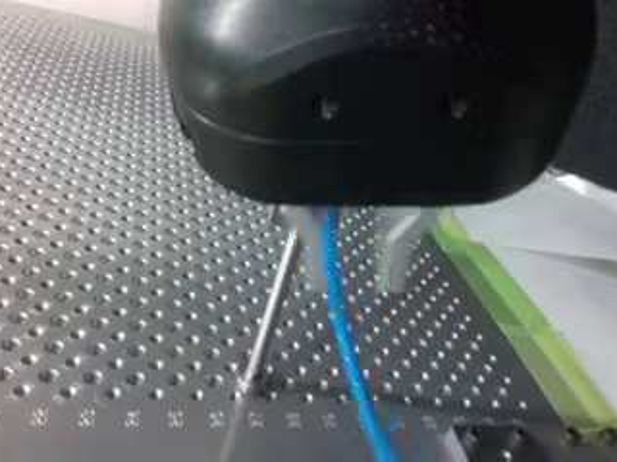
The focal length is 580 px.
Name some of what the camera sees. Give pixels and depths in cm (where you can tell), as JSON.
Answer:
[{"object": "blue cable", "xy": [344, 320]}, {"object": "thin upright post", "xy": [268, 318], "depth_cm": 28.8}]

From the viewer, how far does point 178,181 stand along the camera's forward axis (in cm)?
48.0

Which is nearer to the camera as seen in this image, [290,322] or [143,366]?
[143,366]

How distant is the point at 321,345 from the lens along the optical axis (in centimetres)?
35.6

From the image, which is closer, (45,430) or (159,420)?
(45,430)

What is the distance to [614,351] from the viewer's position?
444 mm

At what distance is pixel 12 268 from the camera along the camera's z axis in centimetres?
33.9

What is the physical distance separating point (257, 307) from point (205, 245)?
2.76 inches

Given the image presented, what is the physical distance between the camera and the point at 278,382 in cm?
31.9

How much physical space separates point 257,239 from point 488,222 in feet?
0.885

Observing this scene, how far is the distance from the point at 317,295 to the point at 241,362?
91 mm

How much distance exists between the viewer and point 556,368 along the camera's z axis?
0.403 m

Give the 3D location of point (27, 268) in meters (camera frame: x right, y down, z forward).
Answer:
(-0.164, 0.022, 0.344)

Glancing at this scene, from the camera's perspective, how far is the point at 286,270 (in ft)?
0.897

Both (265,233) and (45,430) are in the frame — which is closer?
(45,430)

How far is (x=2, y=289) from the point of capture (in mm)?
323

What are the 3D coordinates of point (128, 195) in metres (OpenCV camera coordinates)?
(-0.135, -0.027, 0.441)

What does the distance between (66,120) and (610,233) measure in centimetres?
58.8
